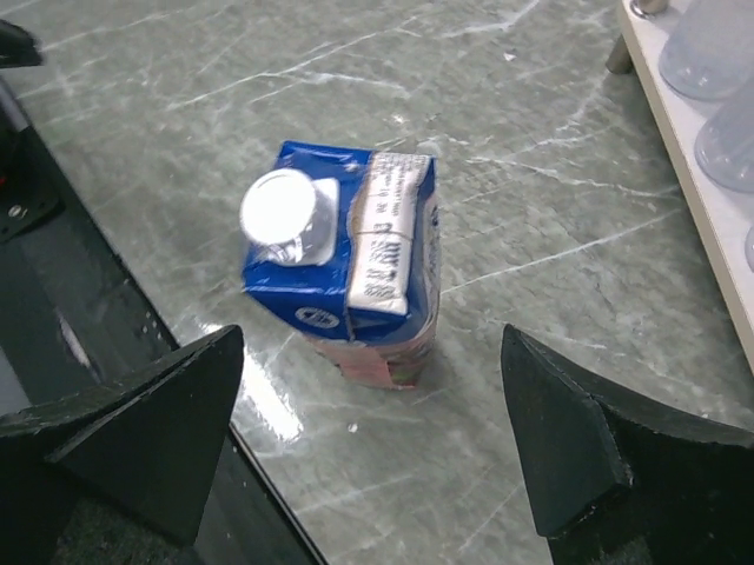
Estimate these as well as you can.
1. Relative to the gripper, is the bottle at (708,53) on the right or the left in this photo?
Right
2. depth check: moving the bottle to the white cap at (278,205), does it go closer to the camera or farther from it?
Closer
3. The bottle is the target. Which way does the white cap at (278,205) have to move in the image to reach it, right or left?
Right
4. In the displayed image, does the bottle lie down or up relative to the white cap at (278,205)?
Up
